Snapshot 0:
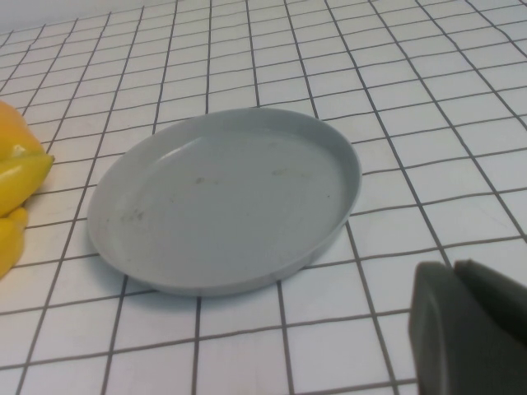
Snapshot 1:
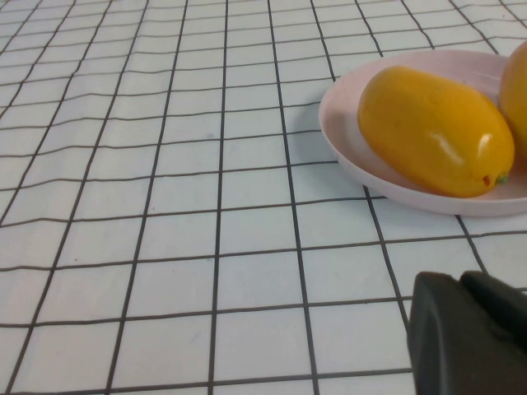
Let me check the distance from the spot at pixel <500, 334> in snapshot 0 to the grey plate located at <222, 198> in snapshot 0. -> 28.7 cm
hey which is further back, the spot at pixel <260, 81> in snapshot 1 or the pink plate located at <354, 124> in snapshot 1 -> The spot at pixel <260, 81> in snapshot 1
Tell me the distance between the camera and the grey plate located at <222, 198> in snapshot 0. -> 36.2 cm
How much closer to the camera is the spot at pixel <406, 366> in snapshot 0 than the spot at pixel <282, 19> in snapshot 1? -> 29.3 cm
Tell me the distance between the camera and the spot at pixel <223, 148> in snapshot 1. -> 37.5 cm
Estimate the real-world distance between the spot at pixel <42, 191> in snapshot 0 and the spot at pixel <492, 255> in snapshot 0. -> 33.4 cm
